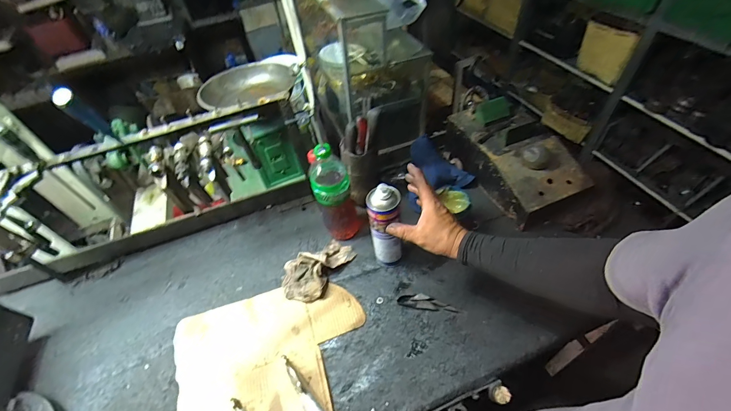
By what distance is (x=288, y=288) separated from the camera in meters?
0.705

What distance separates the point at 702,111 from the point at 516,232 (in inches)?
38.09

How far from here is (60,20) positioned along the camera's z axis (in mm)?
1985

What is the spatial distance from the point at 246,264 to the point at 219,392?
27.6cm

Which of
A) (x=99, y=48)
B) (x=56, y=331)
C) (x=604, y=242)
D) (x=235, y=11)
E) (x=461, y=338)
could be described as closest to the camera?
(x=604, y=242)

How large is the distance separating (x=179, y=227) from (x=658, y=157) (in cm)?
173.9

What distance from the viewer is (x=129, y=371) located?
0.658m

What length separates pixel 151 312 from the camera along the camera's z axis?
734 millimetres

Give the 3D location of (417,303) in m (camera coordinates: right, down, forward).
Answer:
(0.108, 0.203, 0.677)

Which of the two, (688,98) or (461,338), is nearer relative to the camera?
(461,338)

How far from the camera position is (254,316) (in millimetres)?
686

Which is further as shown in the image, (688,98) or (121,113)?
(121,113)

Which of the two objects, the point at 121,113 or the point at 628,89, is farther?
the point at 121,113

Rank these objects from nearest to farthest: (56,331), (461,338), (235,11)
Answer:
(461,338) < (56,331) < (235,11)

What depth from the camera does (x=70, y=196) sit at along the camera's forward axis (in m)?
1.138

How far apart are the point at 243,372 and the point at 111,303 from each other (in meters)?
0.390

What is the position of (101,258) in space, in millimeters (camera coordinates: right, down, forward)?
(-652, 131, 808)

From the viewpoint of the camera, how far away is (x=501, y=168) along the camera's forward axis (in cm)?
76.6

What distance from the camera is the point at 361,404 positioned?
585 mm

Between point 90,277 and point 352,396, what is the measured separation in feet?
2.305

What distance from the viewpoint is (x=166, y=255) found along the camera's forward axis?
32.97 inches

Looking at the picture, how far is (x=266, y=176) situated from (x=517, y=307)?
29.13 inches

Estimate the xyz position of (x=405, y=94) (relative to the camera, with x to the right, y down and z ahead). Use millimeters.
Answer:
(111, -309, 906)
